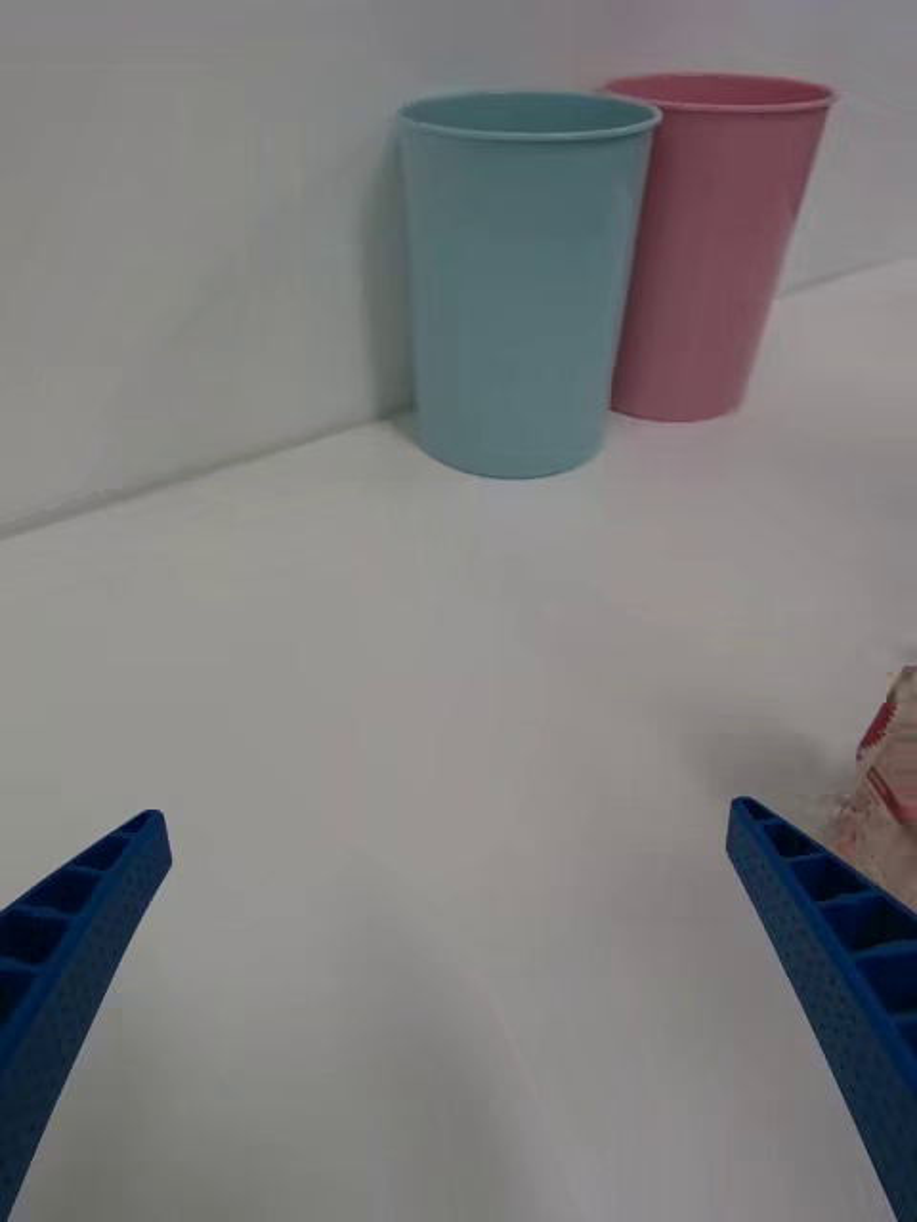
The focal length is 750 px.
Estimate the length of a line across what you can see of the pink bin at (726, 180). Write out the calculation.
True size ≈ 26.2 cm
Edges: (720, 75), (720, 415)
Apparent size = 415 − 75 = 340 px
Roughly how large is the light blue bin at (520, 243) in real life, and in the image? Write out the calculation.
True size ≈ 26.7 cm
Edges: (530, 94), (530, 476)
Apparent size = 476 − 94 = 382 px
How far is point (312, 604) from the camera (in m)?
0.444
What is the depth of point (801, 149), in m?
0.499
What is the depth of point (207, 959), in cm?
28.1
